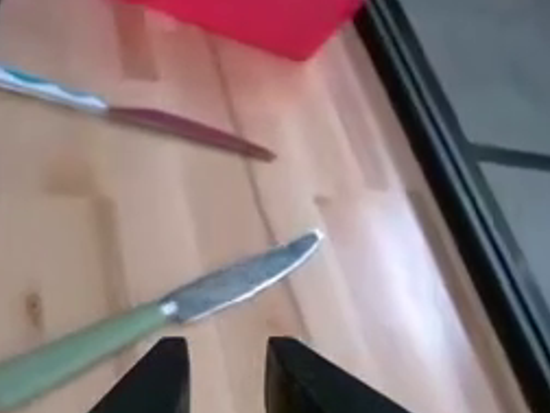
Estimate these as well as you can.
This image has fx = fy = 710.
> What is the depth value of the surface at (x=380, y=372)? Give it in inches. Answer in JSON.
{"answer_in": 15.3}
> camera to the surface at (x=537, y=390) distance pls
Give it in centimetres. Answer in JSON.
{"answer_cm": 42.1}
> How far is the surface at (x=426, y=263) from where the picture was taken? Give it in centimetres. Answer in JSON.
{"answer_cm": 46.0}
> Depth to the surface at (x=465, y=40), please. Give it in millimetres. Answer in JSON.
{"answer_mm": 2490}
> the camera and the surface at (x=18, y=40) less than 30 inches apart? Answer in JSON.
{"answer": true}
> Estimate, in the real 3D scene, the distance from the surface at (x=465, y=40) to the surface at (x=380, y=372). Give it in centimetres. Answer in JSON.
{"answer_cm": 226.2}
